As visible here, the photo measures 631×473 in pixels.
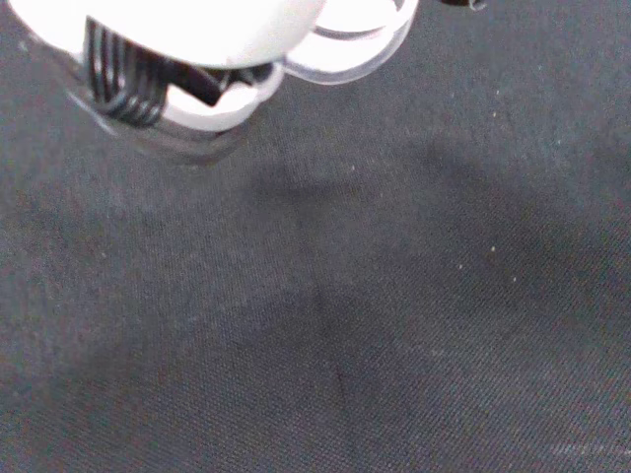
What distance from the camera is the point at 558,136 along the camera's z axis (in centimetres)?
18.1

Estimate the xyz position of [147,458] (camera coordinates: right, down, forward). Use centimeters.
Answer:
(-3.5, 4.6, 12.5)

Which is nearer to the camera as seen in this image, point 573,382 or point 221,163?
point 573,382

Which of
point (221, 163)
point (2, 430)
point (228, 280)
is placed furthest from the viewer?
point (221, 163)

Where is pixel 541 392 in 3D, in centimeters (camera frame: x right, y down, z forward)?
(5.0, 3.5, 13.6)

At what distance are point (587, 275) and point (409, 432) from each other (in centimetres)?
6.3

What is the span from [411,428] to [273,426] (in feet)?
0.097

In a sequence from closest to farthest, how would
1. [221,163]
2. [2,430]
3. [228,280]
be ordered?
[2,430]
[228,280]
[221,163]

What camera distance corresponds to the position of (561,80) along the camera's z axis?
19.5 centimetres

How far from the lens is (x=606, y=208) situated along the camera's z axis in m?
0.167

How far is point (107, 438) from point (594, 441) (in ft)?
0.338

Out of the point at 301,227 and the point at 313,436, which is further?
the point at 301,227

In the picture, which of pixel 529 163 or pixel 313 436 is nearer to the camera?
pixel 313 436

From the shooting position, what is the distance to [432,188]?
0.168 m

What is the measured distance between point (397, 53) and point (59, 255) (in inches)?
4.80

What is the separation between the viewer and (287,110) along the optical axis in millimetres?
183

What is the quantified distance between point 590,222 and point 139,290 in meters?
0.119

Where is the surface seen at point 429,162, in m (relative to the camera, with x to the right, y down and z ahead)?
(0.032, -0.022, 0.174)

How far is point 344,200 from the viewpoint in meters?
0.165

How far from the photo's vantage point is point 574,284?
0.500ft

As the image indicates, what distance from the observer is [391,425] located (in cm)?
13.1

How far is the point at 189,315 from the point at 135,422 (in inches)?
1.04

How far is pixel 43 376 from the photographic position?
0.134m
